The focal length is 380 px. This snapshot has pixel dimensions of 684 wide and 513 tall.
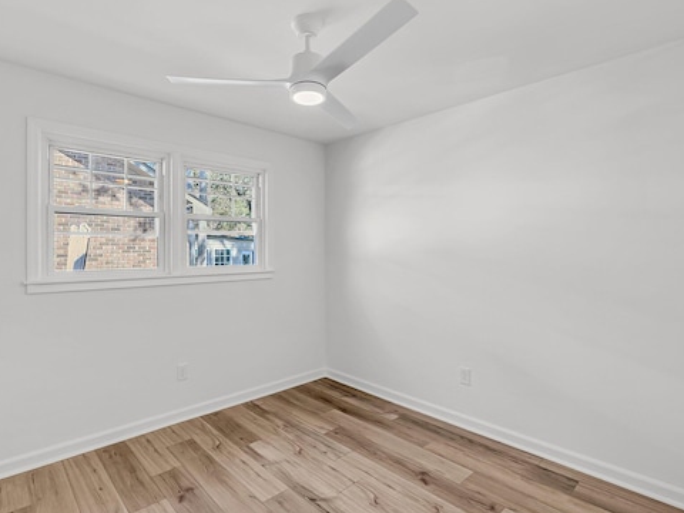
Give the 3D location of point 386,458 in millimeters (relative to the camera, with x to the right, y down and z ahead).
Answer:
(290, 1322, 2505)

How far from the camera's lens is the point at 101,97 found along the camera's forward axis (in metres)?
2.59

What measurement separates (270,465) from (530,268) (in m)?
2.14

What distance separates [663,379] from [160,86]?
11.6ft

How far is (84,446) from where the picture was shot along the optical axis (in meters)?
2.49

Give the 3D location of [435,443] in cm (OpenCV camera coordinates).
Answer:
(65, 132, 269)

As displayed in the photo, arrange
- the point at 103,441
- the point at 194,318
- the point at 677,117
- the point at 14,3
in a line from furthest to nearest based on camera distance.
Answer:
the point at 194,318, the point at 103,441, the point at 677,117, the point at 14,3

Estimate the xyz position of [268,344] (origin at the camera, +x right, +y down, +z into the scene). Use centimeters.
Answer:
(-70, 83, 358)

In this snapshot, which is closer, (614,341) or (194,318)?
(614,341)

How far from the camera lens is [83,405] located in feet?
8.24

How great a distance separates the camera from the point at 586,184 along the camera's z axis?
238 centimetres

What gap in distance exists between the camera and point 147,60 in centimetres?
223

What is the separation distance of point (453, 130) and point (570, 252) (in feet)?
4.13

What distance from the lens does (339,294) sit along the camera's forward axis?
3.95 metres

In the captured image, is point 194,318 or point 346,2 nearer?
point 346,2

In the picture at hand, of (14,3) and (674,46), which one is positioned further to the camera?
(674,46)

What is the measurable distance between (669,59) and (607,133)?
43 centimetres

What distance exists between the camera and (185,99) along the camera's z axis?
2800mm

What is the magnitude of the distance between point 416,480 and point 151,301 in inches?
86.2

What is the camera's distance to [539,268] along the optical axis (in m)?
2.59

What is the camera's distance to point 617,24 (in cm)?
194

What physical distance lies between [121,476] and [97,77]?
2.50 metres

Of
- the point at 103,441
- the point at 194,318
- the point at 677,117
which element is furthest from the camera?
the point at 194,318
